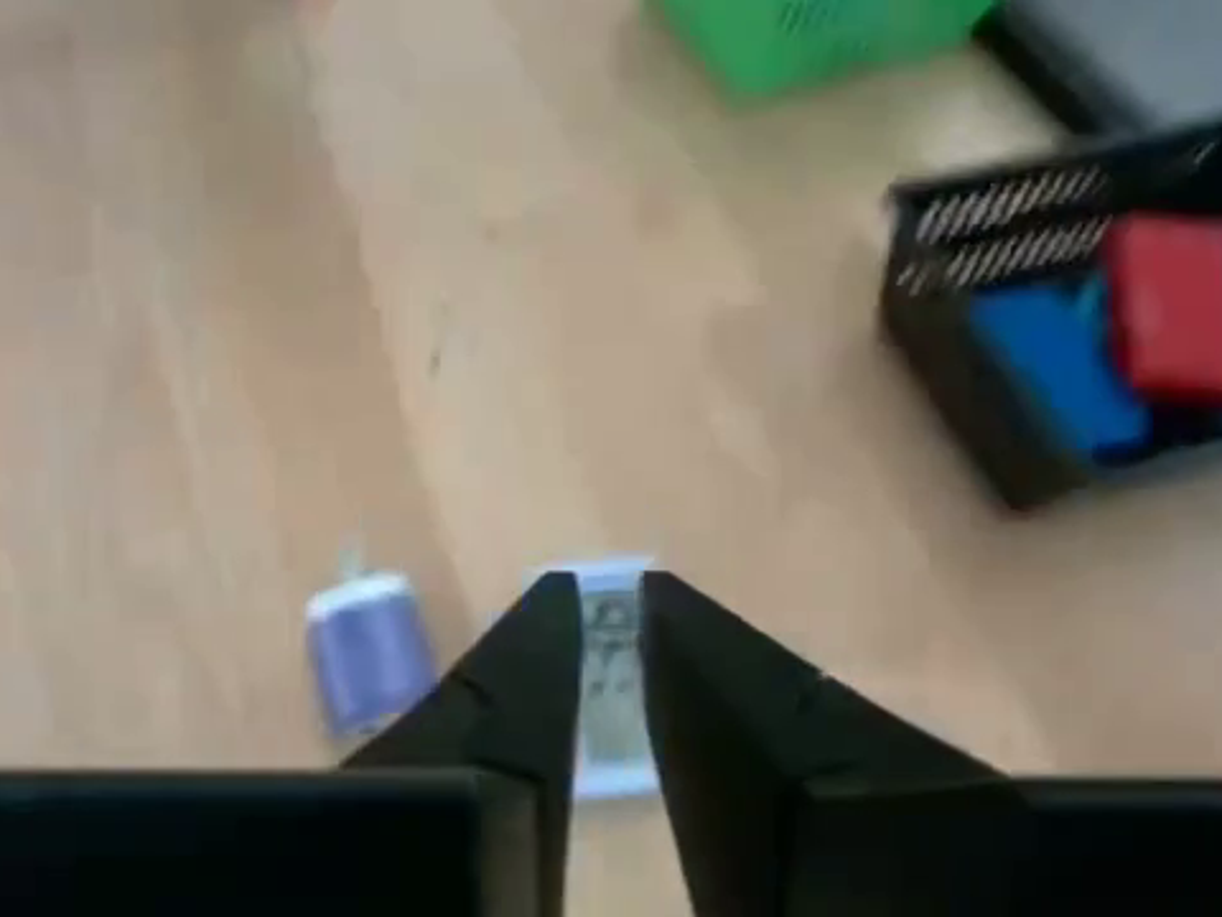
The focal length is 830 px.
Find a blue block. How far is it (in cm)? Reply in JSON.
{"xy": [1045, 345], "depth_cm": 27.4}
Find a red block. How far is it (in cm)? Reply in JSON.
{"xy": [1179, 314], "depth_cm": 26.3}
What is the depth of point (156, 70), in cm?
35.6
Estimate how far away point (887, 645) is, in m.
0.241
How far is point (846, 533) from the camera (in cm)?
25.8
